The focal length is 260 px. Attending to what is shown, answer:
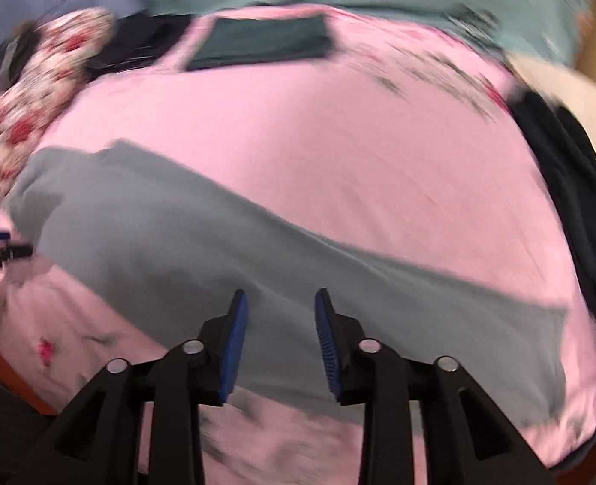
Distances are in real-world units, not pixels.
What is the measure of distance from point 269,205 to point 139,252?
0.12 meters

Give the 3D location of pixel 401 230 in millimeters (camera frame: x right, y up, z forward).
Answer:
(89, 10, 216)

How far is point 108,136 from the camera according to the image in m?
0.29

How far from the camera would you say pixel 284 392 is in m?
0.15

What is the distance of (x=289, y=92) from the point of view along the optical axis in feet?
1.03

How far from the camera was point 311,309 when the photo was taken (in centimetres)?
18.0

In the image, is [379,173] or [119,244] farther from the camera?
[379,173]

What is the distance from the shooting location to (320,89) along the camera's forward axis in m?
0.32

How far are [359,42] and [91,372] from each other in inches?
24.24

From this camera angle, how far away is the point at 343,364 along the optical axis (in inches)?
2.83

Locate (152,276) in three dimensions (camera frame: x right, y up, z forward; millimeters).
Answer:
(-116, -28, 188)

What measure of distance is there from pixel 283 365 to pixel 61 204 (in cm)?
31.9

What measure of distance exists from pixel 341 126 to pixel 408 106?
0.380 ft

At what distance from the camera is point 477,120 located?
30.3 cm

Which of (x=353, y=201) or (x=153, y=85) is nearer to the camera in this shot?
(x=353, y=201)

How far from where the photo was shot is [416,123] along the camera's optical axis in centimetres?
28.7

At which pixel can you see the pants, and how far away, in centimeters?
(200,242), 20.7 centimeters

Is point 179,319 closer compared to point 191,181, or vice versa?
point 179,319

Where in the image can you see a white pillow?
(578, 92)
